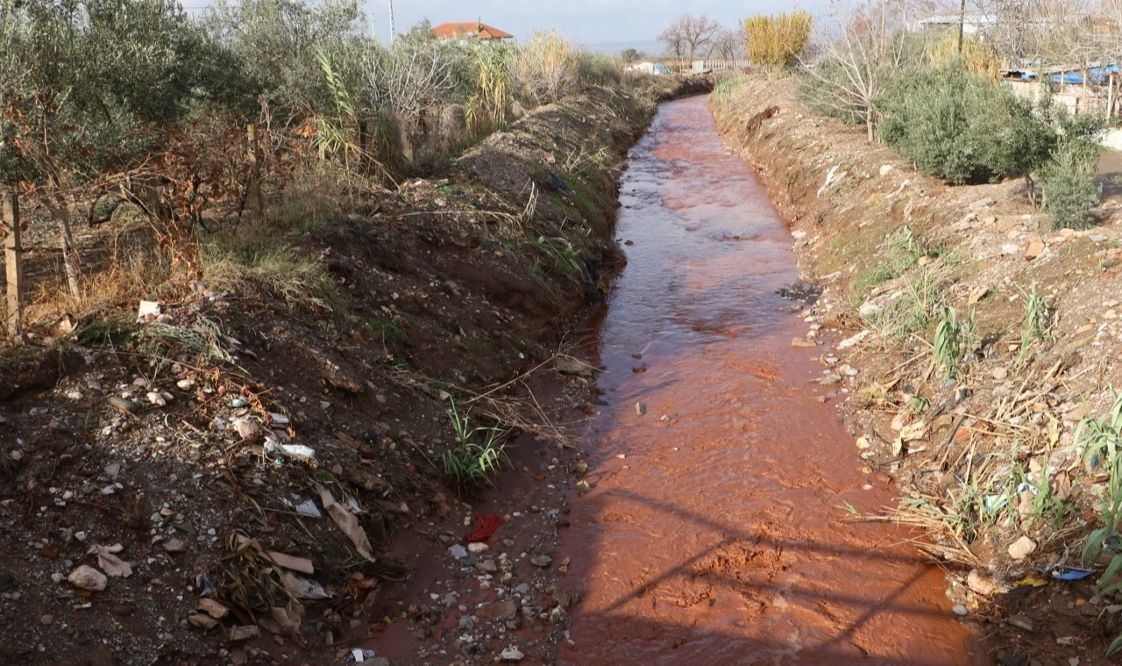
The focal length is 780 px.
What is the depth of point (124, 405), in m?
5.094
